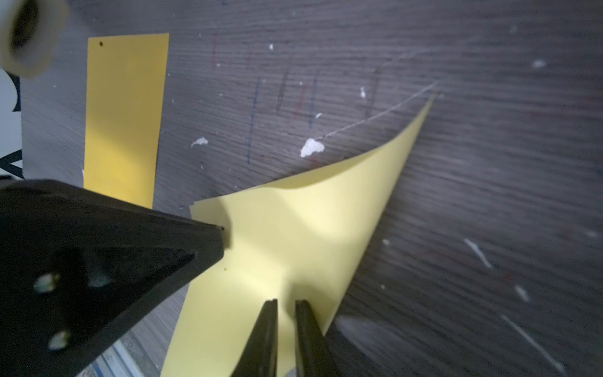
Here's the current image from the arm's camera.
The spot at (189, 124) appears at a camera distance of 133 mm.
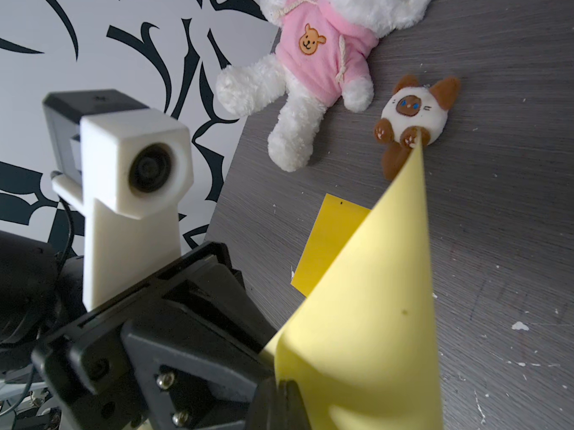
The spot at (108, 98) appears at a camera distance of 117 mm.
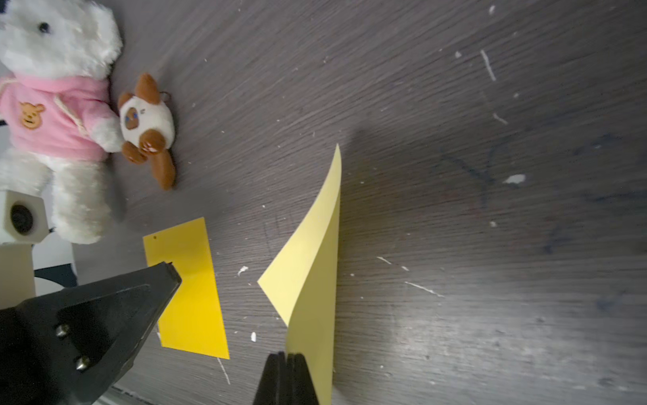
The spot at (417, 232) appears at a camera distance of 170 mm.
